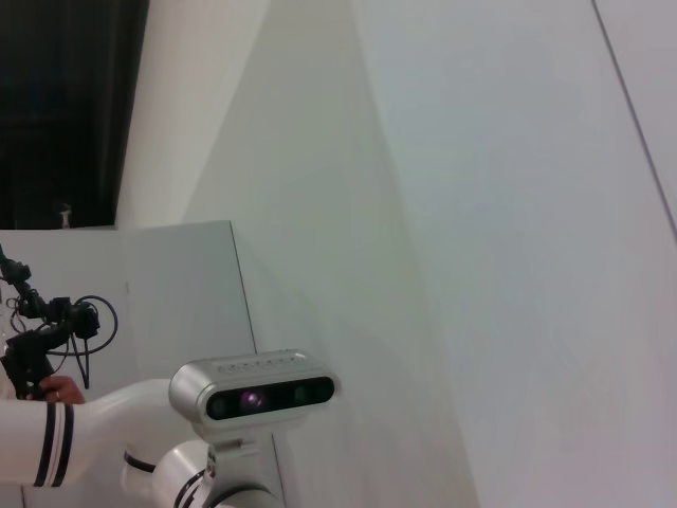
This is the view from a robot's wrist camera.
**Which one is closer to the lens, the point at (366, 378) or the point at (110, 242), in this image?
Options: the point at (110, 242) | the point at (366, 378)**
the point at (366, 378)

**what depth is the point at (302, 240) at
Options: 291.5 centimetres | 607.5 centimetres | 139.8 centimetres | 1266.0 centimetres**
139.8 centimetres

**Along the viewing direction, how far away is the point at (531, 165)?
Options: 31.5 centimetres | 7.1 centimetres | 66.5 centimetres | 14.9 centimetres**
66.5 centimetres

